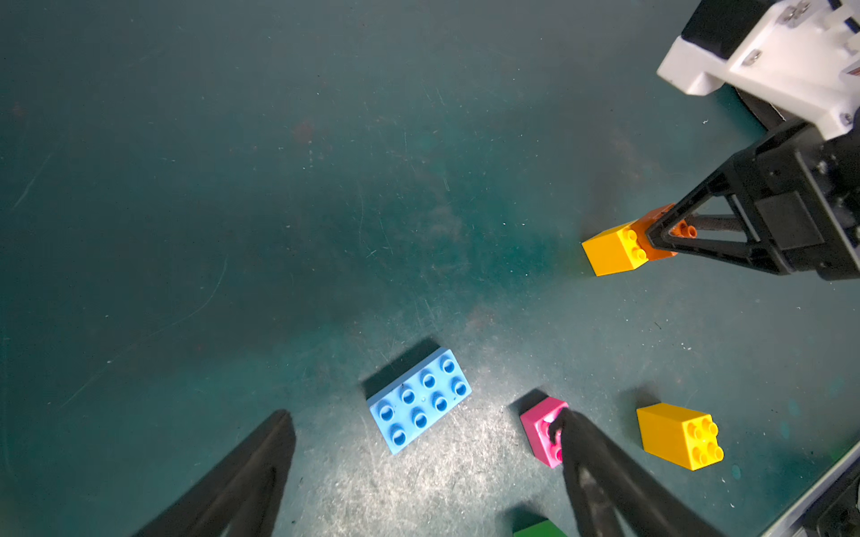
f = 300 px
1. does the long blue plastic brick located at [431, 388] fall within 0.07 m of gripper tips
no
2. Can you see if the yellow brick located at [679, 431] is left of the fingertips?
no
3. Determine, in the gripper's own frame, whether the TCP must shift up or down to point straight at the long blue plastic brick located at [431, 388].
down
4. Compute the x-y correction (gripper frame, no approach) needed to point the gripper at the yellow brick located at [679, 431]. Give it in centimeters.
right by 19.0 and down by 12.1
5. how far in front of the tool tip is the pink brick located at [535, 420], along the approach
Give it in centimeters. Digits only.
8.2
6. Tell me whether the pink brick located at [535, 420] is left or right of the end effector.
right
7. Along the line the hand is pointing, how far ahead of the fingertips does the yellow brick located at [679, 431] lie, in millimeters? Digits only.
85
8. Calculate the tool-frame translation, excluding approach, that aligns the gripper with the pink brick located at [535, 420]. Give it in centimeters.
right by 7.8 and down by 10.4
